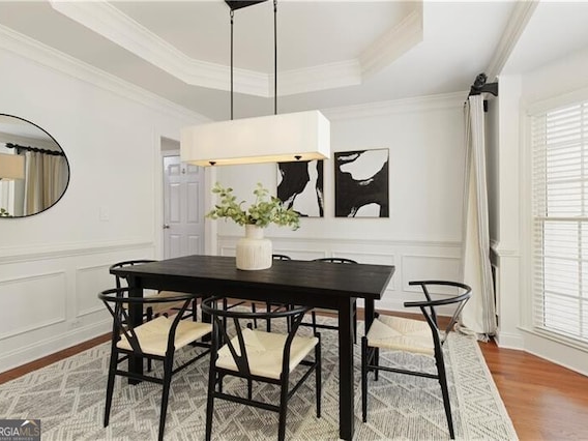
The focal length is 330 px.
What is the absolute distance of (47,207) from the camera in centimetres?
286

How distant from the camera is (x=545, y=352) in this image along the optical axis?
2.64m

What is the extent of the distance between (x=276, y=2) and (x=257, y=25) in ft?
1.11

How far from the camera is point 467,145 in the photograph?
3264 millimetres

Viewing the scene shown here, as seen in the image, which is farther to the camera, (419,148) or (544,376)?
(419,148)

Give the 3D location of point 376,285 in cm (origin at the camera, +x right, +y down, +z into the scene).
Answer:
(48, 37, 189)

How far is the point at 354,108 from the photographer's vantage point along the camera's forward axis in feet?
13.7

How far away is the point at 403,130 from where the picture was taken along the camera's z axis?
157 inches

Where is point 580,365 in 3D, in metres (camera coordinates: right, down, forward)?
(2.15, 1.09, 2.38)

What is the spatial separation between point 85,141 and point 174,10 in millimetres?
1483

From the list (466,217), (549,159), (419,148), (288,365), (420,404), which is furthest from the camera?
(419,148)

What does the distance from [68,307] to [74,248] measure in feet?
1.74

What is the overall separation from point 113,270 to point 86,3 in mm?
1932

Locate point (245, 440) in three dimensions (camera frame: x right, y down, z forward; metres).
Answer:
(-0.25, 1.16, 1.75)

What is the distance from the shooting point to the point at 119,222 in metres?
3.56

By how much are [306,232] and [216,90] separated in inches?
81.6

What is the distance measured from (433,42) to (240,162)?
180 centimetres

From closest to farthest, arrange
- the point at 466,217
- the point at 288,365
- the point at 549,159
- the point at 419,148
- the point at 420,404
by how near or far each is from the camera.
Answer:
1. the point at 288,365
2. the point at 420,404
3. the point at 549,159
4. the point at 466,217
5. the point at 419,148

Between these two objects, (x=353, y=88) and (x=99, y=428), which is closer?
(x=99, y=428)

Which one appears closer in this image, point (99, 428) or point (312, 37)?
point (99, 428)

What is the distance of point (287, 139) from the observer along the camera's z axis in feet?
7.43

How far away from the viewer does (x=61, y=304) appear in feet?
9.84

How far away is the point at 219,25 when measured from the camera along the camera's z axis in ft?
9.12
